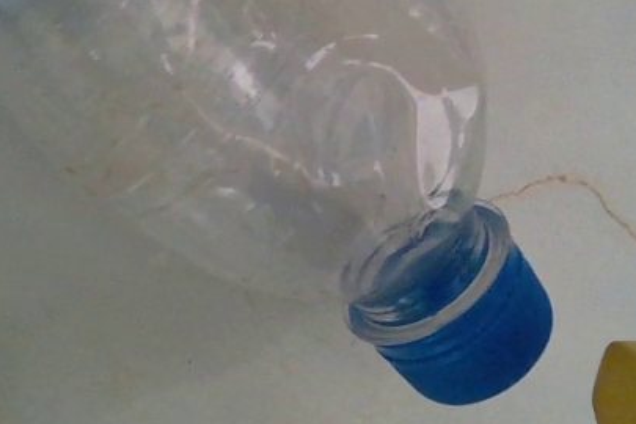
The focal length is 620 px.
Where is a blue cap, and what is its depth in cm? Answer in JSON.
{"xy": [470, 327], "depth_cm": 9.5}
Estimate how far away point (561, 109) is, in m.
0.16
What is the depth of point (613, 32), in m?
0.16
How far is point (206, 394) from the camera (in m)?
0.13
